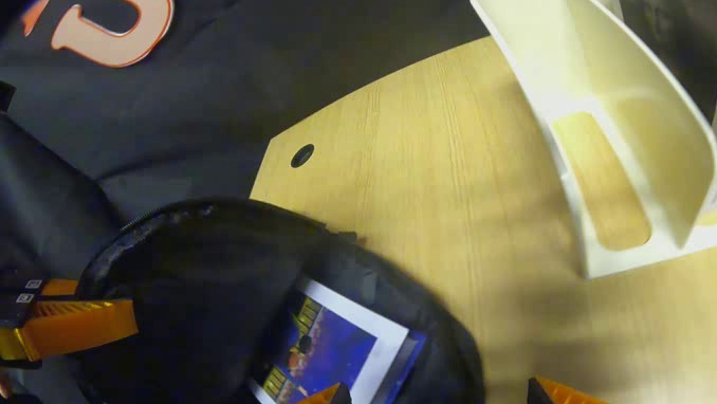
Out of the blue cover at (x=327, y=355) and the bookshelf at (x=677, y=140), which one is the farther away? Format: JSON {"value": "blue cover"}
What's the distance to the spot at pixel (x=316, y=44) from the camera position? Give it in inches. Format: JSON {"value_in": 21.5}
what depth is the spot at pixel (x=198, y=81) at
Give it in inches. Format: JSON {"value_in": 23.7}
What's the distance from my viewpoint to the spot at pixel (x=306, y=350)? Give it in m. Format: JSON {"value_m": 0.304}
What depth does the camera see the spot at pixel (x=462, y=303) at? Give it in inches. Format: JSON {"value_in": 11.0}
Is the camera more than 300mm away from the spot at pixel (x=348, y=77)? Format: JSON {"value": true}
